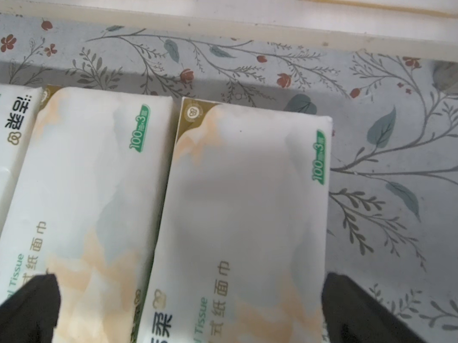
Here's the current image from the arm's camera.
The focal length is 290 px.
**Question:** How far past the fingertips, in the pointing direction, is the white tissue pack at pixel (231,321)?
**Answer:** about 0.8 in

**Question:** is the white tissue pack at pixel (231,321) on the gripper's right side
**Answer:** yes

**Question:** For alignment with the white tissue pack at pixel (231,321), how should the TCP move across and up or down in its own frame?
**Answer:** right: 0.7 in and down: 1.8 in

